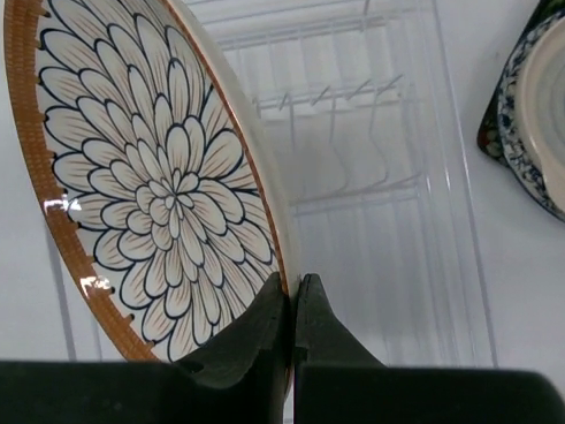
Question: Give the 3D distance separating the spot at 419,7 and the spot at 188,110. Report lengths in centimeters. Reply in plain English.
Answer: The actual distance between the spot at 419,7 and the spot at 188,110 is close to 34.1 cm.

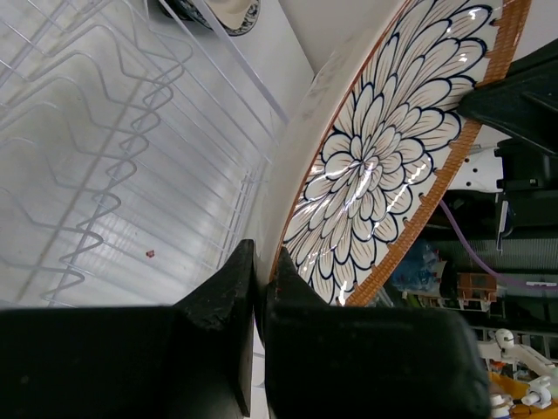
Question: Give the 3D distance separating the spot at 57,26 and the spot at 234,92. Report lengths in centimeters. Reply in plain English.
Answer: The actual distance between the spot at 57,26 and the spot at 234,92 is close to 25.5 cm.

